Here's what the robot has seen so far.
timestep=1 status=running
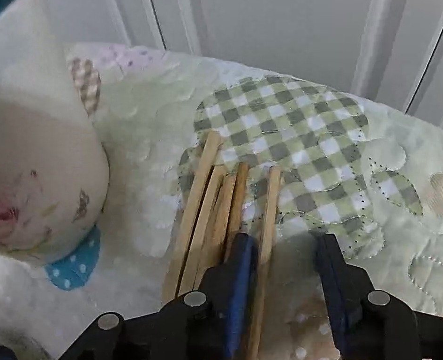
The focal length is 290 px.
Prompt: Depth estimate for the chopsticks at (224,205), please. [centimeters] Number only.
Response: 13.2

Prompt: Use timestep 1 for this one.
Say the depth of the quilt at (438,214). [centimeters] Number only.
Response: 11.1

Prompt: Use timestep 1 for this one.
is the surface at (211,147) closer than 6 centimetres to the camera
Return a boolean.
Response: False

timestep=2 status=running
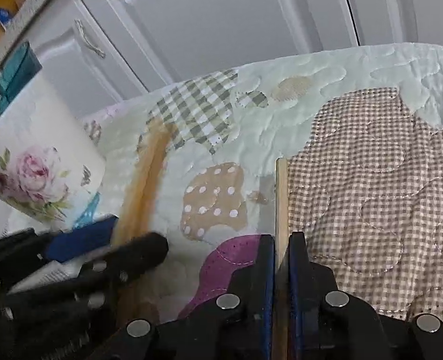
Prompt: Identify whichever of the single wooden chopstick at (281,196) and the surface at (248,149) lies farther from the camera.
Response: surface at (248,149)

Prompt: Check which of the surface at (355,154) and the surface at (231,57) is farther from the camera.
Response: surface at (231,57)

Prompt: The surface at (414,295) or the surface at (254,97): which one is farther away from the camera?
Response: surface at (254,97)

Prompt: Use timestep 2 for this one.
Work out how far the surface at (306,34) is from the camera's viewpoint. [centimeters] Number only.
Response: 40.9

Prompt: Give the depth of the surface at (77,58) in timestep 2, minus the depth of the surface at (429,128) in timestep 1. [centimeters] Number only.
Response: 43.3

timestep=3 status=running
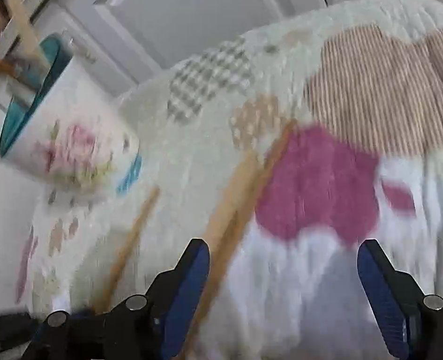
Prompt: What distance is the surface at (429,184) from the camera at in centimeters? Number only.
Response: 11.2

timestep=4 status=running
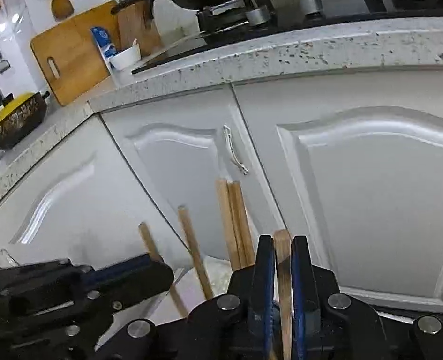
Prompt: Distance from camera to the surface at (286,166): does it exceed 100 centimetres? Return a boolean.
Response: False

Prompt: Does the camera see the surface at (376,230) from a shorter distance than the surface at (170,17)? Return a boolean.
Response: True

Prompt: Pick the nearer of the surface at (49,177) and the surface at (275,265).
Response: surface at (275,265)

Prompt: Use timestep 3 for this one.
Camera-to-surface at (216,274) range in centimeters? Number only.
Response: 16.2

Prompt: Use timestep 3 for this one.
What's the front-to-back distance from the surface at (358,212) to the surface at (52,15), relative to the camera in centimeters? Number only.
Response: 33.1

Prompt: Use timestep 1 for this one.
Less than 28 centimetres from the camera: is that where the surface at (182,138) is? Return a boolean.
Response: True

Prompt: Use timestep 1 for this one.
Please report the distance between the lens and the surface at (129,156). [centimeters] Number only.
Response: 16.0

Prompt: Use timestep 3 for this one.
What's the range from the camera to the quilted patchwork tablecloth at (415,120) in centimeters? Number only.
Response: 13.0

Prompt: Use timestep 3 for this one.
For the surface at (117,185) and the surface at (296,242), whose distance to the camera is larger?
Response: surface at (117,185)

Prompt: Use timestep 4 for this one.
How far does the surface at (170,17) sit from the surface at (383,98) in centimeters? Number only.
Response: 97.1

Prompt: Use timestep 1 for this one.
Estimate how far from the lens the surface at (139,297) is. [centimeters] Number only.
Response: 12.2

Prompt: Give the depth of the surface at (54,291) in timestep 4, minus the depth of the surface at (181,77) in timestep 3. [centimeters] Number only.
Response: -15.5

